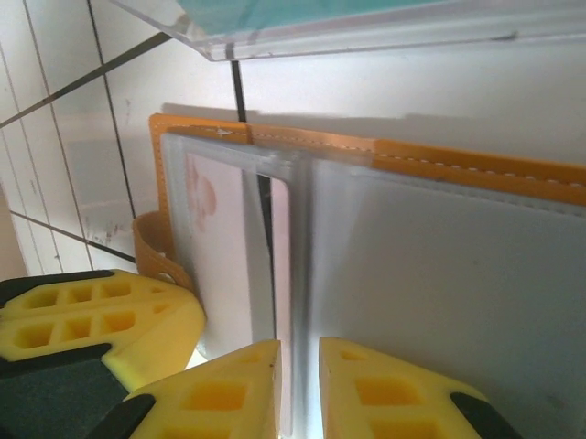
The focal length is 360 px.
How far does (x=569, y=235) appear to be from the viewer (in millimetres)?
57

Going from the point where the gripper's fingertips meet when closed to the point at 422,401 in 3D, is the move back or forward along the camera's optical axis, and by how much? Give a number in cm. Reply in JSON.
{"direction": "back", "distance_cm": 3.1}

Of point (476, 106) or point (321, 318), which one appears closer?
point (476, 106)

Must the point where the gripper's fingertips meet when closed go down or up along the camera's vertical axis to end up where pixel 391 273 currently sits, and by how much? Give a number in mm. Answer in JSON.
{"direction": "up", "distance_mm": 23}

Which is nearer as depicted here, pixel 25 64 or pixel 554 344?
pixel 554 344

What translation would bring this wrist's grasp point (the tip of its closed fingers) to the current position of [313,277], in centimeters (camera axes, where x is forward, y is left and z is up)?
(0.1, -0.3, 2.0)

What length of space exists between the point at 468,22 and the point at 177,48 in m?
0.100

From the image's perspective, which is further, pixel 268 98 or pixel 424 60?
pixel 268 98

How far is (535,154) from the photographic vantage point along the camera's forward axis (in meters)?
0.062

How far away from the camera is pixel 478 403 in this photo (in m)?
0.059

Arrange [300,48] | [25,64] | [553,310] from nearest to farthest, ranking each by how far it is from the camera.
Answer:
[553,310], [300,48], [25,64]

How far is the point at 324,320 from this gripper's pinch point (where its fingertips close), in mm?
11

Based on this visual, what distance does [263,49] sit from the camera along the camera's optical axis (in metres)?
0.097

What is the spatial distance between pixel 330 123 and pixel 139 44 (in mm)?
101

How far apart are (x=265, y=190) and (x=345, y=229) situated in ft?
0.086

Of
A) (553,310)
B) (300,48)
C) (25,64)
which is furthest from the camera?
(25,64)

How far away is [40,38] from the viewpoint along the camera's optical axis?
223 millimetres

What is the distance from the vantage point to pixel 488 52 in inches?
2.47

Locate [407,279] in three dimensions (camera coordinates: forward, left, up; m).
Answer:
(0.077, -0.025, -0.012)

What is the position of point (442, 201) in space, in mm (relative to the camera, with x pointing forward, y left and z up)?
(69, -29, 4)

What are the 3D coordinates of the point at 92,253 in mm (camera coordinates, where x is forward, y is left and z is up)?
(262, 146, -22)

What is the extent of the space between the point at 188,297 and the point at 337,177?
8.2cm

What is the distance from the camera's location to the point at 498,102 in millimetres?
64

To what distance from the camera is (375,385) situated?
70mm

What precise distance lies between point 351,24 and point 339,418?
7.6 cm

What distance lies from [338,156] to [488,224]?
0.121 ft

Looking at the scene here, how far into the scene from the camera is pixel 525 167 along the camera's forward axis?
2.47 inches
